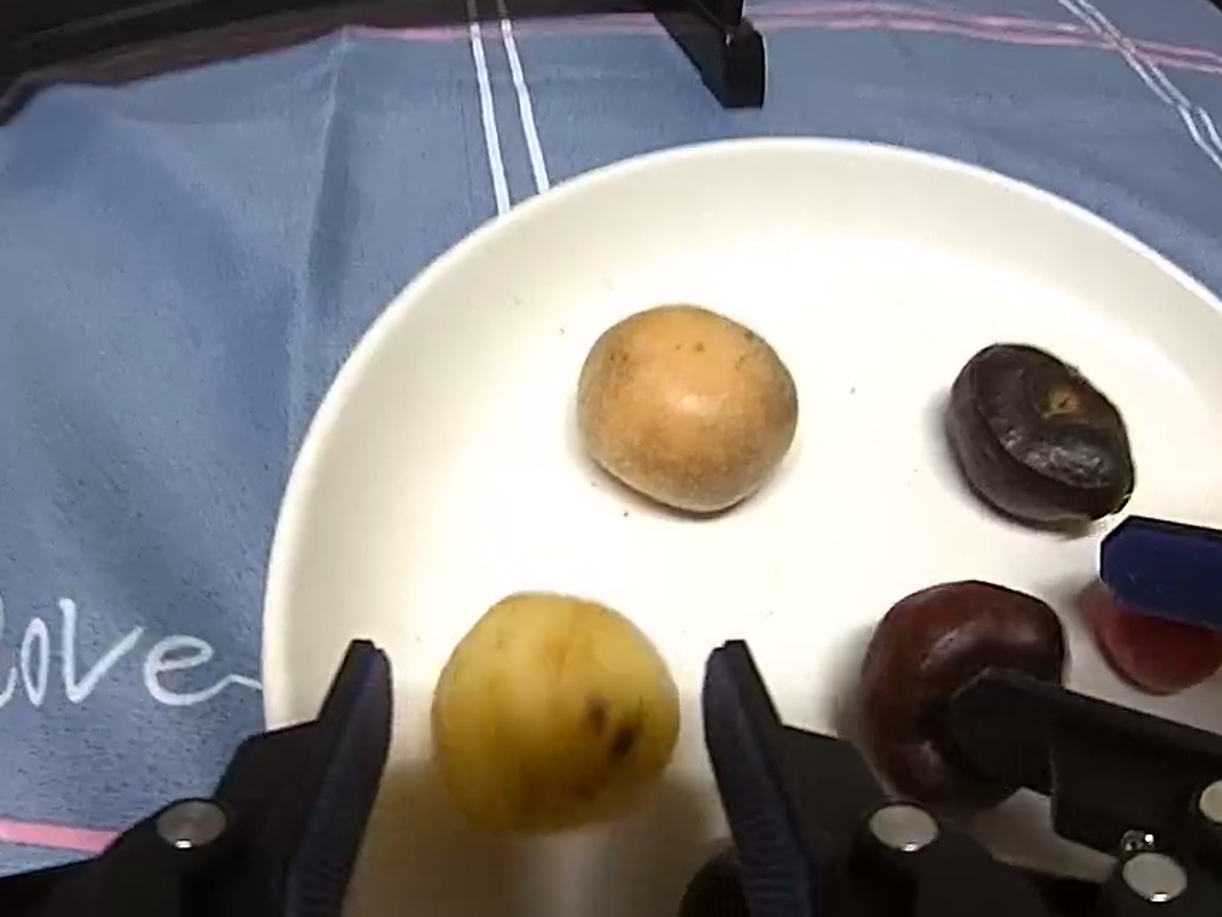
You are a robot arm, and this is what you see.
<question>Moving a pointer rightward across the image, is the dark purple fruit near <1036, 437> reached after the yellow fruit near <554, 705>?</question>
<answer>yes</answer>
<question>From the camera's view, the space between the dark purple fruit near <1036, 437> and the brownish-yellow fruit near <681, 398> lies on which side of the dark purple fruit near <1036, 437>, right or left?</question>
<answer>left</answer>
